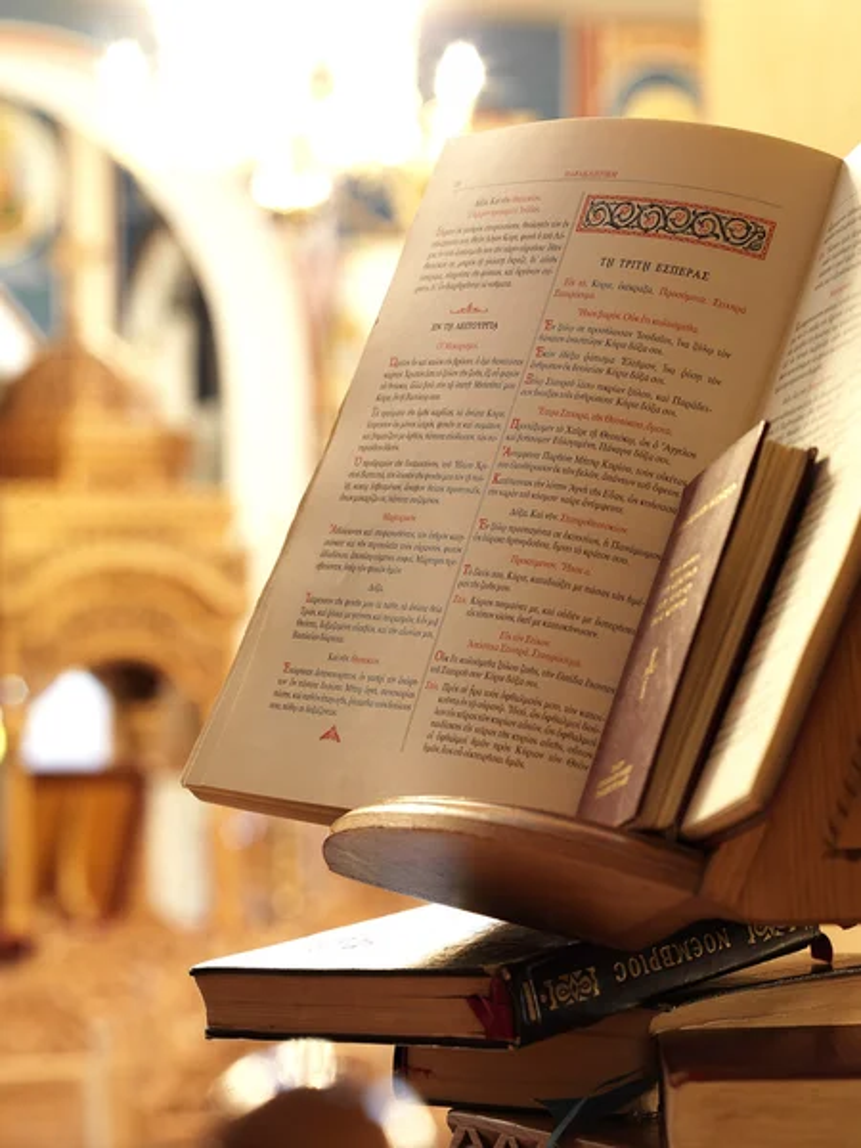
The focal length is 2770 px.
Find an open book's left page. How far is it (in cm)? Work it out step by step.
Position in the image: (513, 465)
Edge pixels: (312, 816), (708, 132)
Size in the image = √((708 - 312)² + (816 - 132)²) = 790 px
Actual size ≈ 38.0 cm
Distance from the camera = focal length × actual size / size in the image = 2770 × 38.0 / 790 = 133.2 cm
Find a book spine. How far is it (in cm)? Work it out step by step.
Position in the image: (634, 974)
Edge pixels: (511, 1005), (814, 928)
Size in the image = √((814 - 511)² + (1005 - 928)²) = 313 px
Actual size ≈ 14.5 cm
Distance from the camera = focal length × actual size / size in the image = 2770 × 14.5 / 313 = 128.3 cm
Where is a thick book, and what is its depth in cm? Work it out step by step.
Position in the image: (462, 980)
Edge pixels: (203, 997), (817, 934)
Size in the image = √((817 - 203)² + (997 - 934)²) = 617 px
Actual size ≈ 28.8 cm
Distance from the camera = focal length × actual size / size in the image = 2770 × 28.8 / 617 = 129.3 cm
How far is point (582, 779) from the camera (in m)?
1.285
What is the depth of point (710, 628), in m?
1.252
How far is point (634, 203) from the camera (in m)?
1.347
